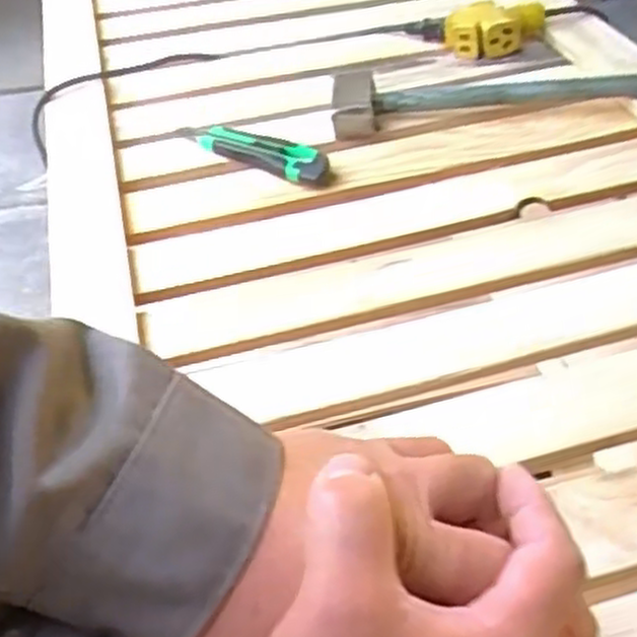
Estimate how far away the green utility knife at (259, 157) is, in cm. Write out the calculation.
Edge pixels: (183, 134), (331, 174)
Real size across the line of sight ≈ 14.4 cm
Apparent size = sqrt((331 - 183)^2 + (174 - 134)^2) = 153 px
Focal length ≈ 790 px
Distance from the camera = focal length * real size / apparent size = 790 * 14.4 / 153 = 74.4 cm
